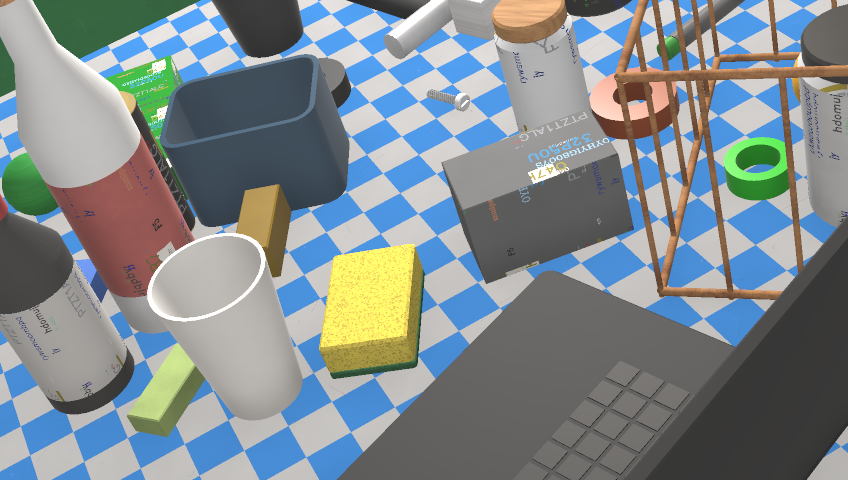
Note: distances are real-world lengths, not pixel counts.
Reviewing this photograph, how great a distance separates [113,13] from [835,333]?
1054 millimetres

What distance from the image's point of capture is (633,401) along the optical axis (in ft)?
2.656

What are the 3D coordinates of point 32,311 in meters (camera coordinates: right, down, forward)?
(-0.268, 0.049, 0.885)

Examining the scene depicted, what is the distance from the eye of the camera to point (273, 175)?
1.043m

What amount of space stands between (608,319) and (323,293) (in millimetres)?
231

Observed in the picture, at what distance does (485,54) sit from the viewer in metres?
1.164

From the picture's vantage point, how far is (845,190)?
856mm

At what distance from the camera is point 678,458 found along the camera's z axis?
52.4 centimetres

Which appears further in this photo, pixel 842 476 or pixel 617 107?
pixel 617 107

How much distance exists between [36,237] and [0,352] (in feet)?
0.620

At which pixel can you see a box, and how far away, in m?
(539, 195), 0.903 m

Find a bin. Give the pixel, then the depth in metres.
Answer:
(258,151), 1.027 metres

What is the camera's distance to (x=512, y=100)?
3.308 feet

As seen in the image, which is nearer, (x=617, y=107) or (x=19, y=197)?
(x=617, y=107)

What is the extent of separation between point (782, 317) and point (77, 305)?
0.535m

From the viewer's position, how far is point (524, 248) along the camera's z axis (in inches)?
36.58

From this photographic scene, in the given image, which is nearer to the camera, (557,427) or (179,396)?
(557,427)

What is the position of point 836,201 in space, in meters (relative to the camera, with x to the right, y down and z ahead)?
(0.277, -0.026, 0.868)

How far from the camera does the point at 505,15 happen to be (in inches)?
38.02
